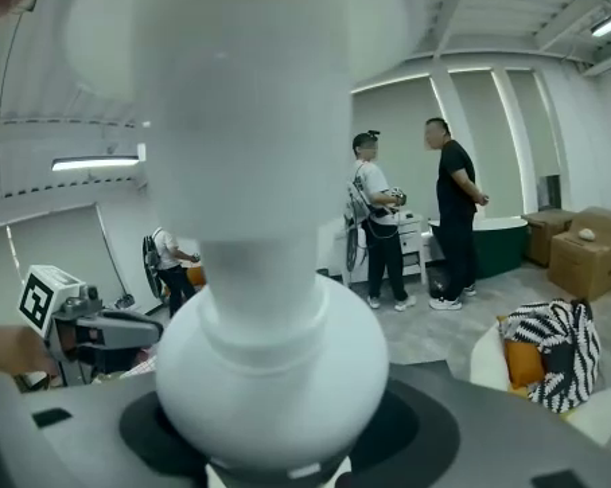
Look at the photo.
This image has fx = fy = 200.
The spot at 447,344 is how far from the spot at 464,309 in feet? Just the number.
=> 1.6
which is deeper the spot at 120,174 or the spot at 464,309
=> spot at 120,174
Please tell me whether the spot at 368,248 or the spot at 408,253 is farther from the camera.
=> spot at 408,253
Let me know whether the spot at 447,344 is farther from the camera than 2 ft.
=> Yes
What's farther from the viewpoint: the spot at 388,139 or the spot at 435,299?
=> spot at 388,139
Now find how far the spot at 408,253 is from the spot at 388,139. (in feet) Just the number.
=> 4.9
